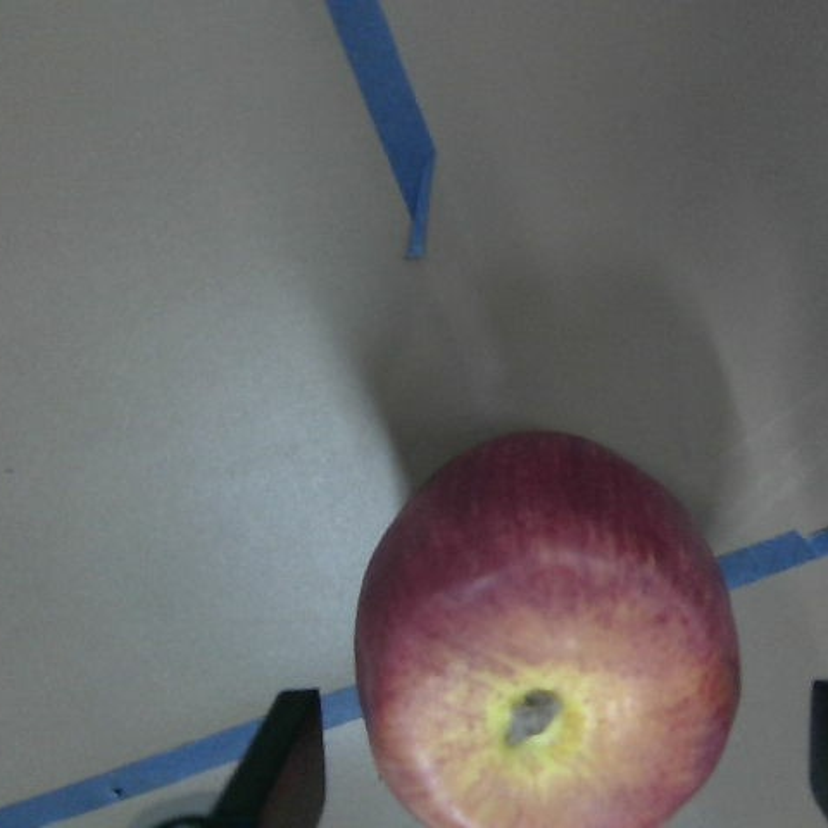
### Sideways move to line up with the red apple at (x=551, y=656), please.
It comes to 0.4 centimetres to the left.

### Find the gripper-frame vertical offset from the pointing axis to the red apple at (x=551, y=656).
Nudge it 2.1 centimetres up.

